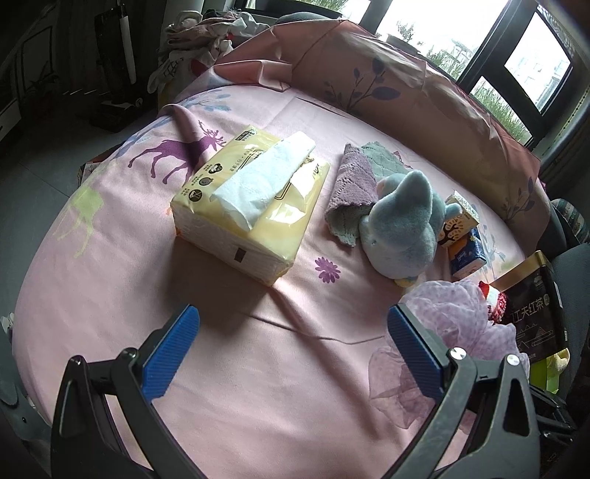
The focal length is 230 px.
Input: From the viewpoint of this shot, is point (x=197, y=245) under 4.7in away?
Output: no
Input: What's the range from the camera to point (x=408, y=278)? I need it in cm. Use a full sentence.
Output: Point (x=408, y=278) appears at a camera distance of 19.8cm.
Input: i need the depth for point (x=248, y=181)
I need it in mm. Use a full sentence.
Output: Point (x=248, y=181) has a depth from the camera of 134mm.
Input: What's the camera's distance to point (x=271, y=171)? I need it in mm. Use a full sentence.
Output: Point (x=271, y=171) lies at roughly 148mm from the camera.
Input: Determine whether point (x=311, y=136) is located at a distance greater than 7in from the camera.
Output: yes
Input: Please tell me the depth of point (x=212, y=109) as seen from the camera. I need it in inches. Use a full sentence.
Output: Point (x=212, y=109) sits 10.4in from the camera.
